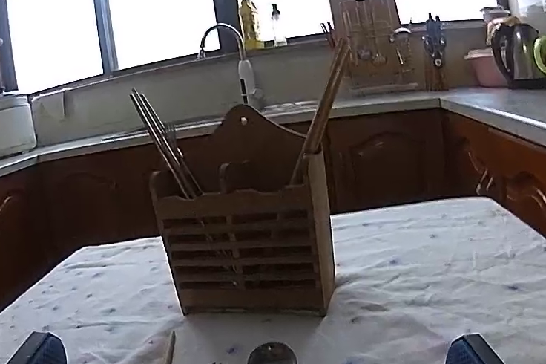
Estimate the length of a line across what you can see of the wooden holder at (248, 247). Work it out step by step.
True size ≈ 19.0 cm
Edge pixels: (231, 110), (250, 311)
Apparent size = √((250 − 231)² + (311 − 110)²) = 202 px
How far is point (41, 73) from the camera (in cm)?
228.1
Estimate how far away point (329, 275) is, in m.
0.412
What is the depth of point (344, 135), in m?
1.359
